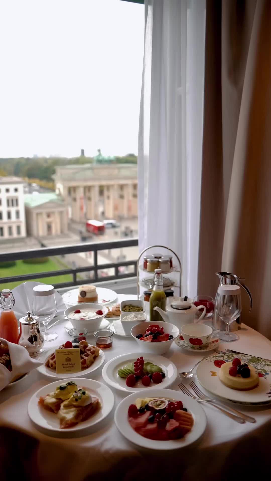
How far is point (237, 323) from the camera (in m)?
1.57
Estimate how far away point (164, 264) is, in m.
1.77
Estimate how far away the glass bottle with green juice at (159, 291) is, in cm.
152.1
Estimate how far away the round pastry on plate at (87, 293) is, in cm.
180.0
